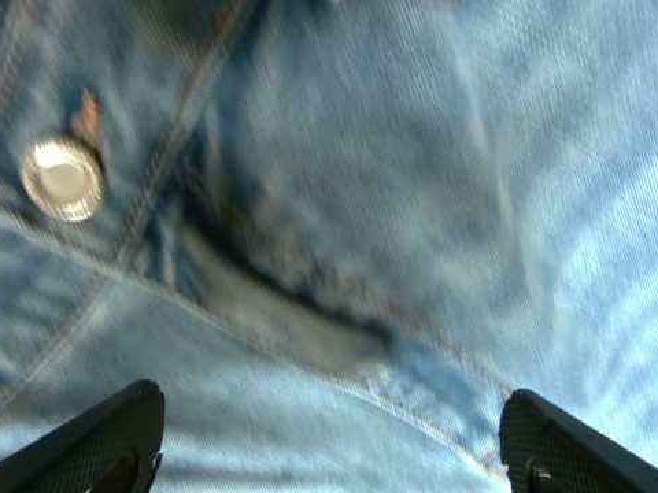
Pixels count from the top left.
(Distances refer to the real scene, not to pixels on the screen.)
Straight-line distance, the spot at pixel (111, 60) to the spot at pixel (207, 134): 2.7 cm.
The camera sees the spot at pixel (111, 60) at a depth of 10.4 cm.
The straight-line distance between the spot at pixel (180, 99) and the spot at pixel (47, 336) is 8.8 cm.
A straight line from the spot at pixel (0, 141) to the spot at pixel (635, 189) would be 16.9 cm long.
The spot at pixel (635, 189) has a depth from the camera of 12.3 cm.
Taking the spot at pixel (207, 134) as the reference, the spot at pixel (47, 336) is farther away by 2.7 cm.
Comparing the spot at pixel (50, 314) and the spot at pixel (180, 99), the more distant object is the spot at pixel (50, 314).
